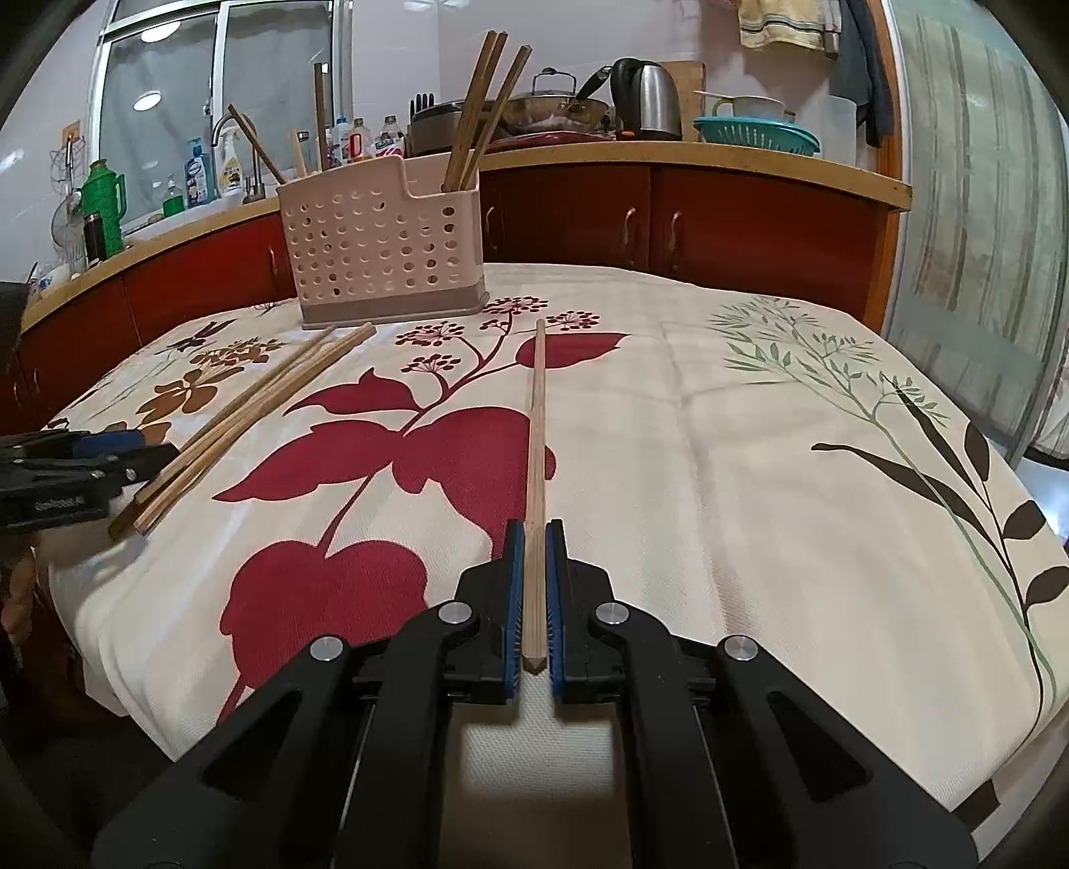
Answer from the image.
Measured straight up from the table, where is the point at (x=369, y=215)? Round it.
Around 10 cm
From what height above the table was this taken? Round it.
Around 10 cm
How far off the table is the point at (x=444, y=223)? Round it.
Around 8 cm
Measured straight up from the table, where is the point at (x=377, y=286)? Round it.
Around 3 cm
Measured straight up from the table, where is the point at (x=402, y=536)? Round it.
Around 0 cm
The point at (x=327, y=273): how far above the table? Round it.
Around 5 cm
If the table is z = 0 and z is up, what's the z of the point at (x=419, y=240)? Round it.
Around 7 cm
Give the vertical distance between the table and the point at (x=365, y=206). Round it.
Around 11 cm
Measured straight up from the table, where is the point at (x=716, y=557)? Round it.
Around 0 cm
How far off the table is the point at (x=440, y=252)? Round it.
Around 6 cm
